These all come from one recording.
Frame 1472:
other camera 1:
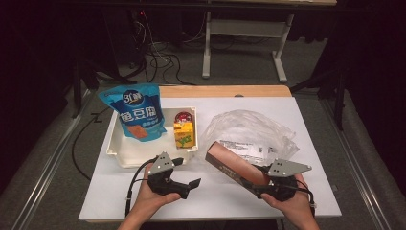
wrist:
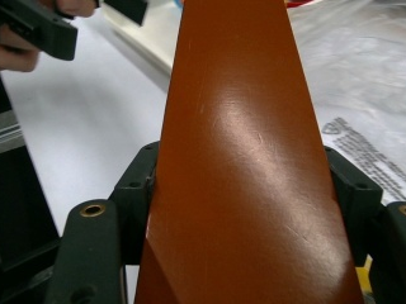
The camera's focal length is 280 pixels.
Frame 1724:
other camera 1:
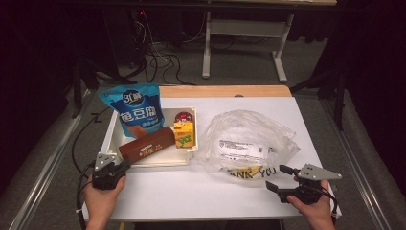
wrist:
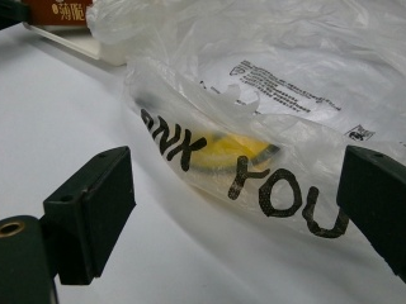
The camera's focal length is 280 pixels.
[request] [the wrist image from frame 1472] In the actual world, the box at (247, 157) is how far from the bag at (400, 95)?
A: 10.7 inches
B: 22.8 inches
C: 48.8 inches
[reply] A
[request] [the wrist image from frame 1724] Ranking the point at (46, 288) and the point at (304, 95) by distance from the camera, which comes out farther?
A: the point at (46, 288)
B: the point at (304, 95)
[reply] B
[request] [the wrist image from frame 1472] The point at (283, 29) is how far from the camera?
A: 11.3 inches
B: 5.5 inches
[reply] B
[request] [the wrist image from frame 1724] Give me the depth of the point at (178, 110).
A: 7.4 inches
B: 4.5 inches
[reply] A
